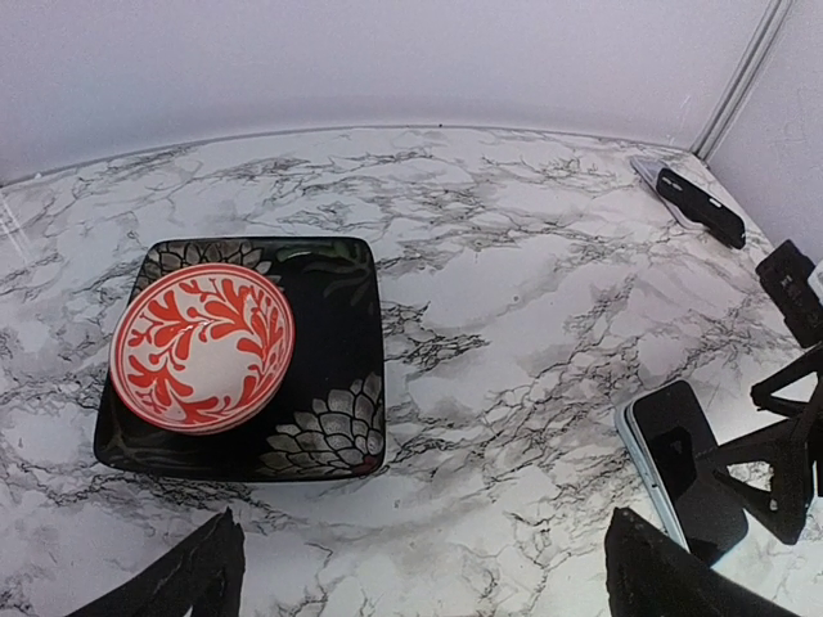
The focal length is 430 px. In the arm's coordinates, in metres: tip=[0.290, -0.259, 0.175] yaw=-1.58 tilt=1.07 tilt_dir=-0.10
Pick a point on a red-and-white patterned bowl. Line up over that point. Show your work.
Red-and-white patterned bowl: pixel (202, 345)
Where the gripper would land: (377, 572)
Error right in the picture: about -0.127 m
Error up in the picture: about 0.133 m
Picture right, in the arm's axes = (cos(yaw), sin(yaw)) = (cos(-1.58), sin(-1.58)) = (-0.009, -1.000)
Picture up, in the arm's axes = (-sin(yaw), cos(yaw)) = (1.000, -0.009)
Move = error right * picture right + error up * picture up = -0.127 * (-0.009, -1.000) + 0.133 * (1.000, -0.009) = (0.134, 0.126) m
Goal = tip + move = (0.290, -0.259) + (0.134, 0.126) = (0.424, -0.133) m
Length of the move = sqrt(0.134^2 + 0.126^2) = 0.184 m
Lined up to begin with (within 0.02 m)? 0.184 >= 0.02, so no
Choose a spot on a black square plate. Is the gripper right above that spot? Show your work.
Black square plate: pixel (329, 386)
Where the gripper would land: (377, 572)
Error right in the picture: about -0.037 m
Error up in the picture: about 0.119 m
Picture right, in the arm's axes = (cos(yaw), sin(yaw)) = (cos(-1.58), sin(-1.58)) = (-0.009, -1.000)
Picture up, in the arm's axes = (-sin(yaw), cos(yaw)) = (1.000, -0.009)
Move = error right * picture right + error up * picture up = -0.037 * (-0.009, -1.000) + 0.119 * (1.000, -0.009) = (0.119, 0.036) m
Goal = tip + move = (0.290, -0.259) + (0.119, 0.036) = (0.409, -0.223) m
Length of the move = sqrt(0.119^2 + 0.036^2) = 0.124 m
Lined up (within 0.02 m)? 0.124 >= 0.02, so no
